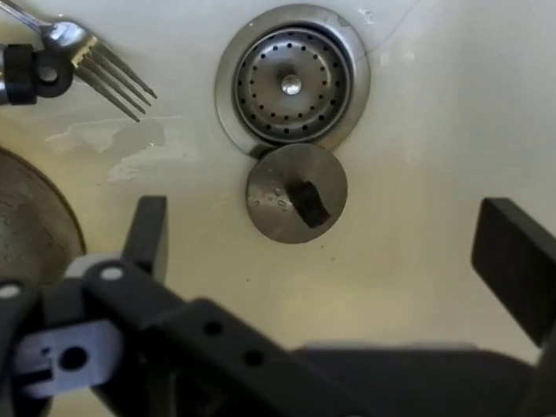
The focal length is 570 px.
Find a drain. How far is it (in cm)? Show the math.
Position in the image: (292, 79)
Opposite edges: (216, 86), (368, 71)
Apparent size = sqrt((368 - 216)**2 + (86 - 71)**2) = 153 px
Actual size ~ 10.8 cm
Depth = focal length * actual size / apparent size = 570 * 10.8 / 153 = 40.2 cm
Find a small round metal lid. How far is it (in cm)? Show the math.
Position in the image: (296, 185)
Opposite edges: (246, 193), (347, 193)
Apparent size = 347 - 246 = 101 px
Actual size ~ 7.4 cm
Depth = focal length * actual size / apparent size = 570 * 7.4 / 101 = 41.8 cm
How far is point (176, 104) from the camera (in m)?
0.38
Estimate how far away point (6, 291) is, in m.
0.11
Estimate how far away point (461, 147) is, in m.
0.43
